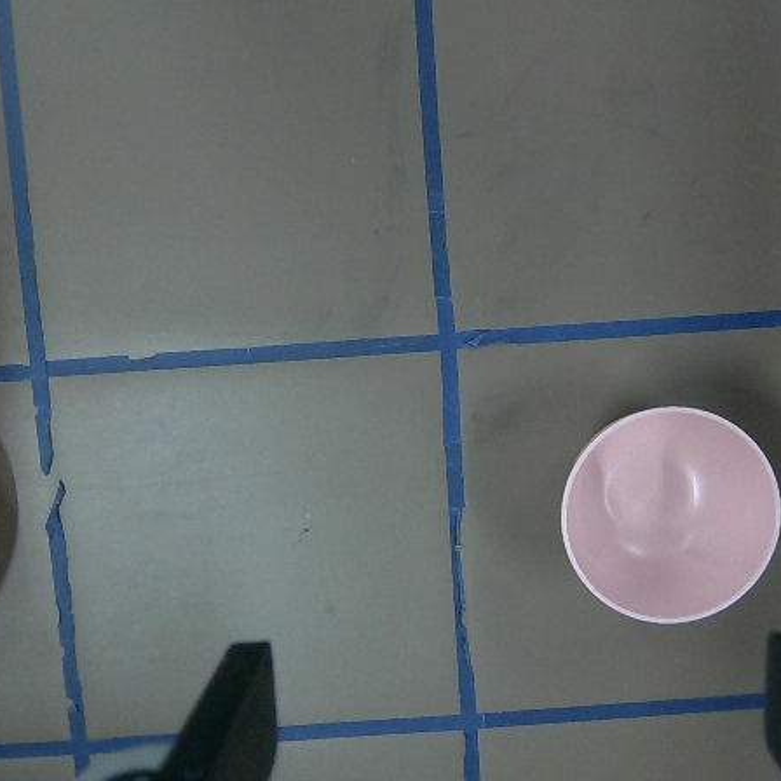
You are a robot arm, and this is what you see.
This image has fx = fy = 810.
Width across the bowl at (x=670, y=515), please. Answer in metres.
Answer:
0.116 m
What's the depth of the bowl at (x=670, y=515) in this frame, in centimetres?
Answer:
48.0 cm
